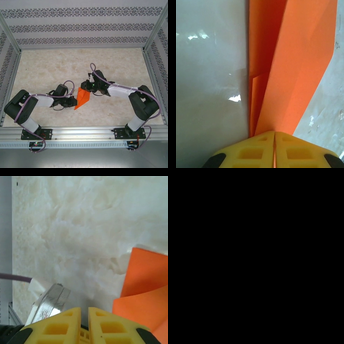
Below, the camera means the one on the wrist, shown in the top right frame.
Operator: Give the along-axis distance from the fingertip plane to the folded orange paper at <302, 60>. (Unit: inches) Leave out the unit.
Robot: 1.1
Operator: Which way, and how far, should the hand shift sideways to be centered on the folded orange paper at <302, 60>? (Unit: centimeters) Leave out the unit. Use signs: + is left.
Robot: -1.8
